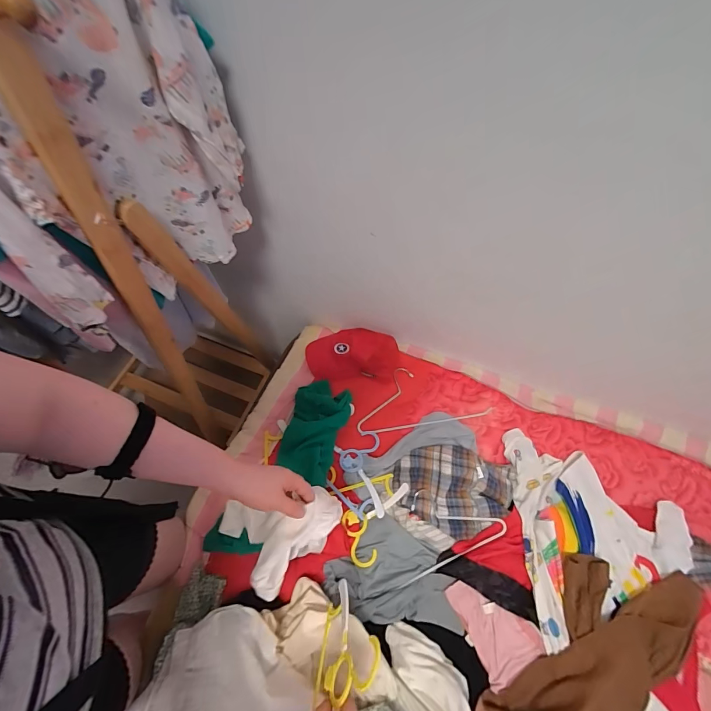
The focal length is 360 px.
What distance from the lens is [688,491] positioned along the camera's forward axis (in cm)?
84.5

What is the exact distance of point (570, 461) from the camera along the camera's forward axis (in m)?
0.86

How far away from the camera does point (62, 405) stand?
362mm

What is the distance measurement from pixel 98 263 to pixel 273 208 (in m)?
0.33

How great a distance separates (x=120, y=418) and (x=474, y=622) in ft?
2.41

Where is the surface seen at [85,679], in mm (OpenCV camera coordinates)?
(-263, 316, 348)

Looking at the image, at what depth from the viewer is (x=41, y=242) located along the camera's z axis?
1.283 ft

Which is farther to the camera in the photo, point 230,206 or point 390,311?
point 390,311

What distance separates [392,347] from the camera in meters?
0.96

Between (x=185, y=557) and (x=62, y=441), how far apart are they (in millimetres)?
509

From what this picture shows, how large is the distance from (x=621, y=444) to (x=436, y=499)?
0.52m

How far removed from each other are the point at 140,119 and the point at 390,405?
739mm

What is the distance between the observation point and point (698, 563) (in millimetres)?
779

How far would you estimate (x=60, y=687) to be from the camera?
31.7 cm

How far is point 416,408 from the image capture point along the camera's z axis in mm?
936

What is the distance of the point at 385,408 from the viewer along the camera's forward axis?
924 millimetres

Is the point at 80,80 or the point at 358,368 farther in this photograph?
the point at 358,368

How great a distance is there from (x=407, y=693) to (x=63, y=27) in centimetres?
102.3

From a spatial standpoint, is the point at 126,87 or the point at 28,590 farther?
the point at 126,87

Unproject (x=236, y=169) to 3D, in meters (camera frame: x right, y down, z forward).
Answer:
(-0.185, -0.289, 0.553)

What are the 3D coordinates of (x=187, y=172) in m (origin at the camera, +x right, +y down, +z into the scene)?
(-0.239, -0.262, 0.509)

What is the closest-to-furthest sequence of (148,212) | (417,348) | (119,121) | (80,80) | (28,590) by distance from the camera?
(28,590), (80,80), (119,121), (148,212), (417,348)

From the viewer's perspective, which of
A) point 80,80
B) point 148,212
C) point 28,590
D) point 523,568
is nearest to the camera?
point 28,590
